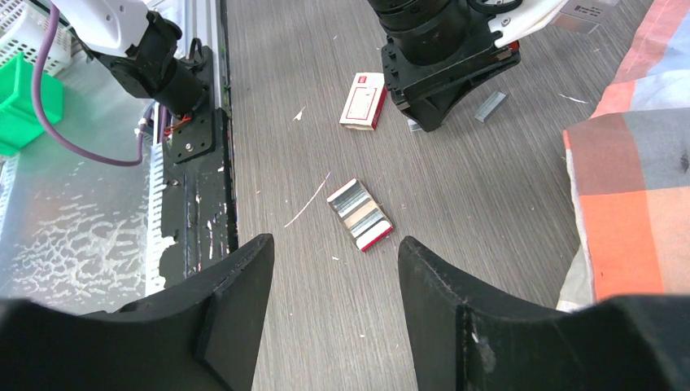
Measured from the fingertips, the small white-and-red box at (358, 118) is 10.6 in away.
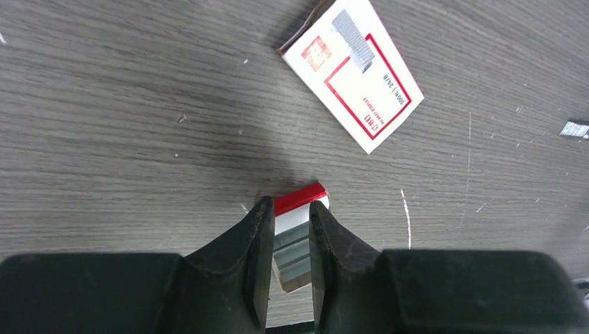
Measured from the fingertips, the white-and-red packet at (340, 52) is 2.9 in away.
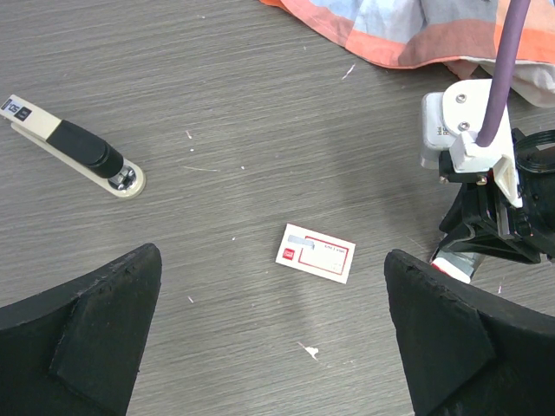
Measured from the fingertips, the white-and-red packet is 8.0 in away.
